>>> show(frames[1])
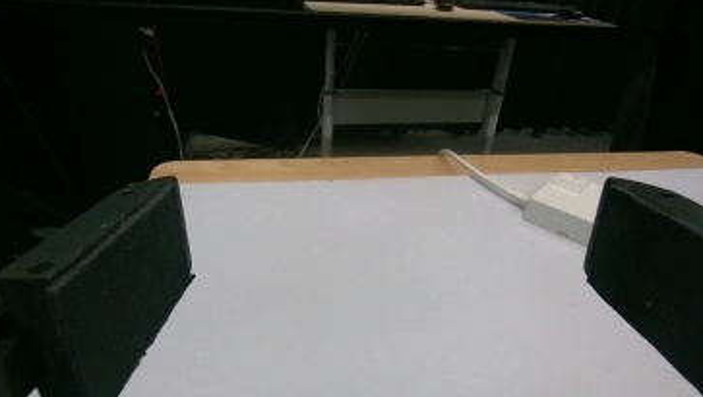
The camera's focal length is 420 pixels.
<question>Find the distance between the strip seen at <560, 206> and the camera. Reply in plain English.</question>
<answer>The z-distance from the camera to the strip seen at <560, 206> is 39.1 centimetres.</answer>
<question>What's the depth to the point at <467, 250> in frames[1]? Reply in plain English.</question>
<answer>The camera sees the point at <467, 250> in frames[1] at a depth of 36.3 centimetres.</answer>
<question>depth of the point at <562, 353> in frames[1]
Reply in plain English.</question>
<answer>From the lens, the point at <562, 353> in frames[1] is about 26.8 centimetres away.</answer>
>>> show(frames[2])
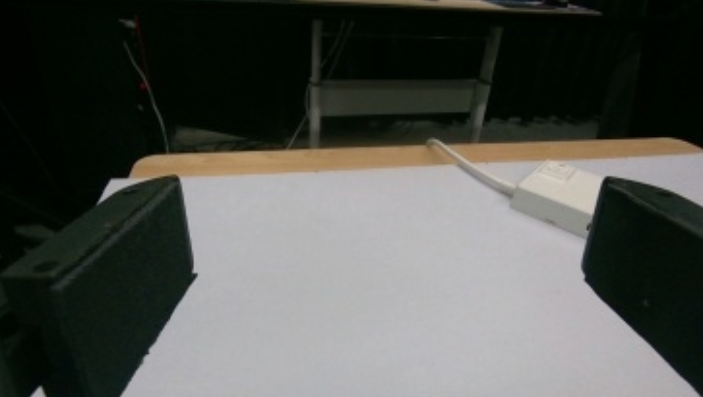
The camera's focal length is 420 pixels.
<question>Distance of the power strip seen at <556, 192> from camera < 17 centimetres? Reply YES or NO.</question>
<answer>NO</answer>
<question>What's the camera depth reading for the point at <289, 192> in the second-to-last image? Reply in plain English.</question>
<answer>The estimated depth of the point at <289, 192> in the second-to-last image from the camera is 43.4 centimetres.</answer>
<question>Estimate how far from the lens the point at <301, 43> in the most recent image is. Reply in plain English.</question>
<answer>The camera depth at the point at <301, 43> in the most recent image is 201.8 centimetres.</answer>
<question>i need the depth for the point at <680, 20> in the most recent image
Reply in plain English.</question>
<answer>Seen from the camera, the point at <680, 20> in the most recent image lies at a depth of 111.8 centimetres.</answer>
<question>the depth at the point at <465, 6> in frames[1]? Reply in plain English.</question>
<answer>The point at <465, 6> in frames[1] is at a depth of 140.6 centimetres.</answer>
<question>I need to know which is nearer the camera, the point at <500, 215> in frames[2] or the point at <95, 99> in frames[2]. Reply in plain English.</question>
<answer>In the comparison between the point at <500, 215> in frames[2] and the point at <95, 99> in frames[2], the closer to the camera is the point at <500, 215> in frames[2].</answer>
